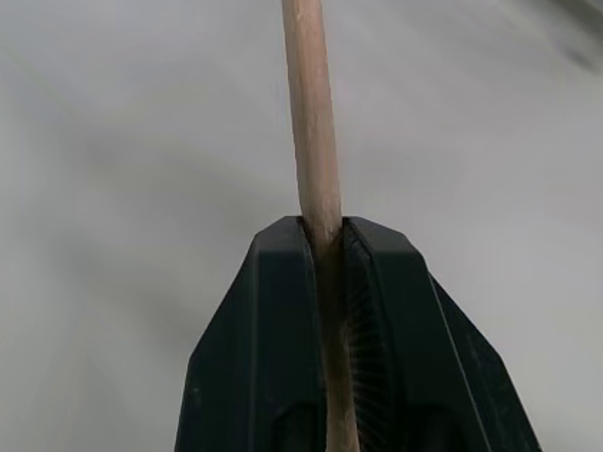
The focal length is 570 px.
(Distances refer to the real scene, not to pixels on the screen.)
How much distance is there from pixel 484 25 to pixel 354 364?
170 mm

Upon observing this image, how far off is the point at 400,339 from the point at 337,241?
1.13 inches

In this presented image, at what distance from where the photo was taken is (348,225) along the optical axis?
91 millimetres

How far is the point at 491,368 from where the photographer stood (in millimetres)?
67

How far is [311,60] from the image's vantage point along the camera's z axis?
96 mm

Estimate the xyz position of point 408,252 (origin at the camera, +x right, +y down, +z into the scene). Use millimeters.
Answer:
(14, 3, 77)

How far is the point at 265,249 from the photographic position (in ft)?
0.25

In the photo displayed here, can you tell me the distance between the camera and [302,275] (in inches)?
2.79

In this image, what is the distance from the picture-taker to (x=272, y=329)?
0.07m

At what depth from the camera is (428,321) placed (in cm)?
6.8

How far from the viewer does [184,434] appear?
0.06 m

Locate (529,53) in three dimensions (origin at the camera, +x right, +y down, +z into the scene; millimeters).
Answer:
(80, -61, 199)

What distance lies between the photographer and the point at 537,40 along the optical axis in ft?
0.66

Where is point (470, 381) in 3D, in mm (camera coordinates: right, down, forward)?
(19, 17, 65)
